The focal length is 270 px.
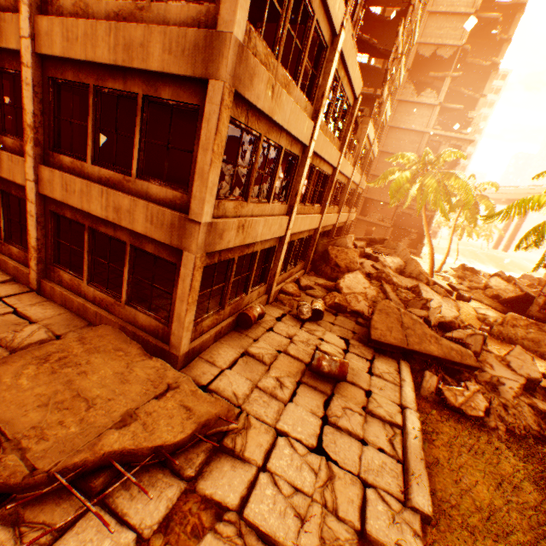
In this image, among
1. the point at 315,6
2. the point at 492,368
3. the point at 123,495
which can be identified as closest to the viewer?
the point at 123,495

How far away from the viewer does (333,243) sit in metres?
16.0

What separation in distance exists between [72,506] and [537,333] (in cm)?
2026

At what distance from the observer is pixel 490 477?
573 cm

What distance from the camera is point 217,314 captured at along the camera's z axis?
7.45 m

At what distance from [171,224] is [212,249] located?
3.09ft

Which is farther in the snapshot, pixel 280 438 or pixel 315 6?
pixel 315 6

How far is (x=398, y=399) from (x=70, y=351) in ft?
25.2

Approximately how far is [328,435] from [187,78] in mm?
7239

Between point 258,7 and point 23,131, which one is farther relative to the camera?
point 23,131

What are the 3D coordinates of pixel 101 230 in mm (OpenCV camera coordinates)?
(-4051, -1000, 6465)

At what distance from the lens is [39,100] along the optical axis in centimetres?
627

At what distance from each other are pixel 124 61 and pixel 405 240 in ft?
130

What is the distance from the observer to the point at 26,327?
6172 mm

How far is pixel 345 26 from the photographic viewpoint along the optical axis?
8219 millimetres

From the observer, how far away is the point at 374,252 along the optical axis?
18.9 metres

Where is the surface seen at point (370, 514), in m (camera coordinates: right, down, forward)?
(1.55, 3.83, 4.32)

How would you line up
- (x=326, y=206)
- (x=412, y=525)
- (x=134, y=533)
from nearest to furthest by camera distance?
(x=134, y=533) → (x=412, y=525) → (x=326, y=206)

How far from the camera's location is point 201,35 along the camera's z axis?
4418mm

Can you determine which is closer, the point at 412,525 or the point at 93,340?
the point at 412,525

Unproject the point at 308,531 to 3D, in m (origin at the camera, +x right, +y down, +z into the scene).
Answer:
(0.50, 3.68, 3.88)

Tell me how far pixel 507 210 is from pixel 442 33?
33.7 metres

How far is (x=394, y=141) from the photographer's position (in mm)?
36531
